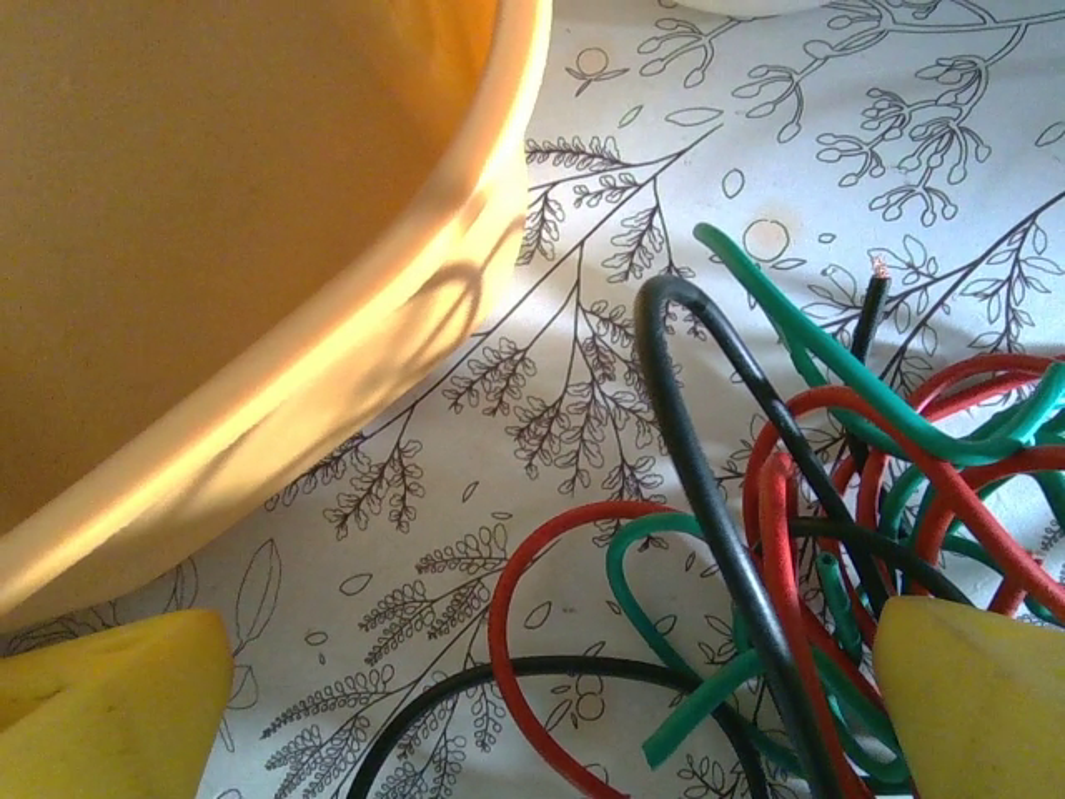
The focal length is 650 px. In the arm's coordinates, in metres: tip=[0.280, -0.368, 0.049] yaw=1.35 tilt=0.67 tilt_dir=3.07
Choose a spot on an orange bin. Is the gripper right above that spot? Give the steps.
Orange bin: pixel (250, 250)
Going straight down, the gripper lands at: (567, 614)
Gap right in the picture: about -0.067 m
Gap up in the picture: about 0.076 m
Picture right, in the arm's axes = (cos(yaw), sin(yaw)) = (cos(1.35), sin(1.35)) = (0.219, 0.976)
Picture up, in the arm's axes = (-sin(yaw), cos(yaw)) = (-0.976, 0.219)
Move = gap right * picture right + gap up * picture up = -0.067 * (0.219, 0.976) + 0.076 * (-0.976, 0.219) = (-0.089, -0.049) m
Goal = tip + move = (0.280, -0.368) + (-0.089, -0.049) = (0.191, -0.417) m
Length of the move = sqrt((-0.089)^2 + (-0.049)^2) = 0.102 m
Lined up (within 0.02 m)? 0.102 >= 0.02, so no
